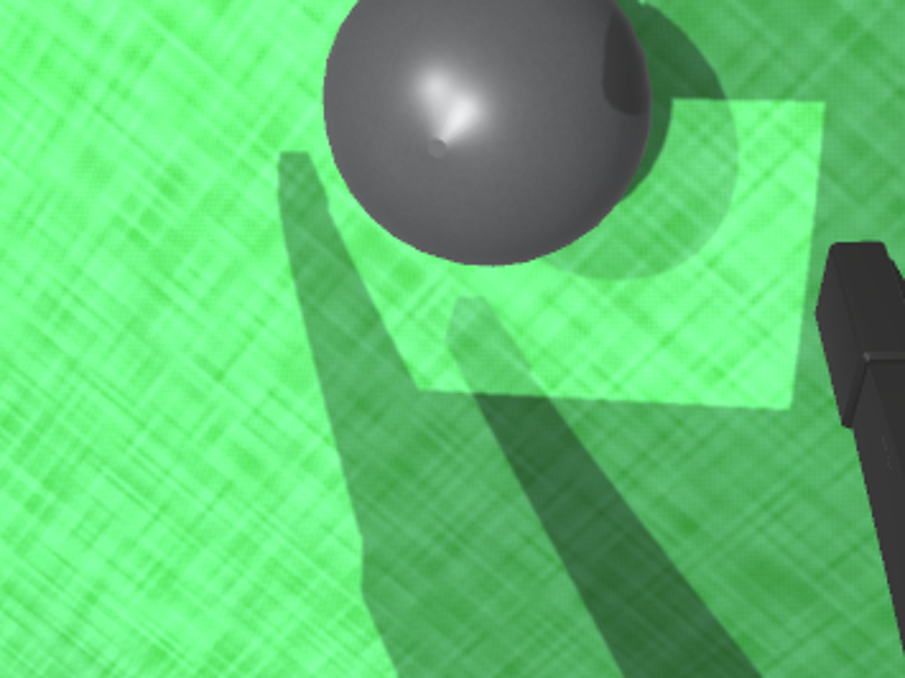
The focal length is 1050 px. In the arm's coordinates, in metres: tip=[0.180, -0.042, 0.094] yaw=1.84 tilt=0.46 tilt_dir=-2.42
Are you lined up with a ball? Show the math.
Ball: pixel (488, 100)
Where the gripper would land: (468, 207)
Error right in the image ~ 0.003 m
Error up in the image ~ 0.014 m
Image right, in the arm's axes = (cos(yaw), sin(yaw)) = (cos(1.84), sin(1.84)) = (-0.266, 0.964)
Image up, in the arm's axes = (-sin(yaw), cos(yaw)) = (-0.964, -0.266)
Move = error right * image right + error up * image up = 0.003 * (-0.266, 0.964) + 0.014 * (-0.964, -0.266) = (-0.014, -0.001) m
Goal = tip + move = (0.180, -0.042) + (-0.014, -0.001) = (0.166, -0.043) m
Length of the move = sqrt((-0.014)**2 + (-0.001)**2) = 0.014 m
Lined up (within 0.02 m)? 0.014 < 0.02, so yes
